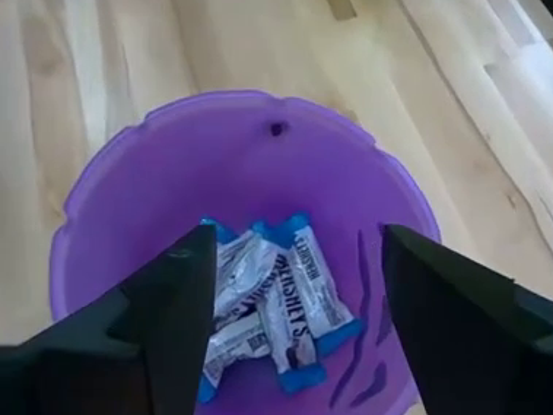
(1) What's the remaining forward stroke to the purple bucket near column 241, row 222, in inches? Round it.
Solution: approximately 8 inches
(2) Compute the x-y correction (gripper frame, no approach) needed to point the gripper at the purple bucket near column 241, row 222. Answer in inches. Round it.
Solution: left by 1 inch, down by 4 inches
